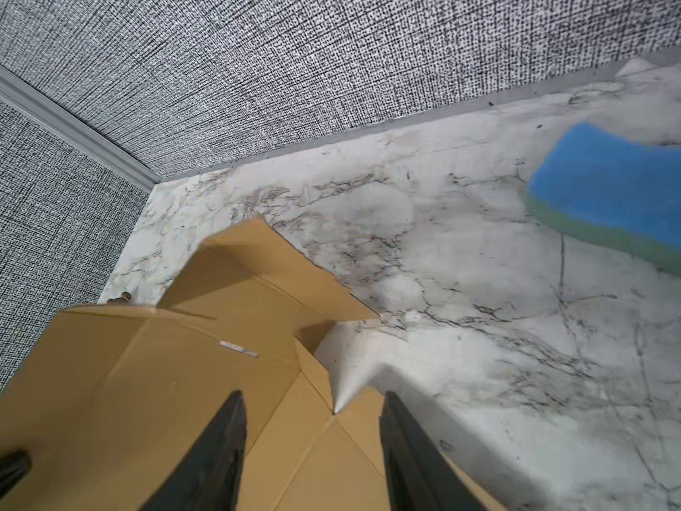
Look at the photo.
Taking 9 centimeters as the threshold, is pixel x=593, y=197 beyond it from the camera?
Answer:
Yes
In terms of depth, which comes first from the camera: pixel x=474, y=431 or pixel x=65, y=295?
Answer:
Pixel x=474, y=431
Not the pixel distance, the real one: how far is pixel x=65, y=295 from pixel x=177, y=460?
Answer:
57.2 centimeters
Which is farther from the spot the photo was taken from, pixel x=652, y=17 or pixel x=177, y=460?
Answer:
Pixel x=652, y=17
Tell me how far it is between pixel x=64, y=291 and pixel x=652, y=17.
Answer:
90.3 centimeters
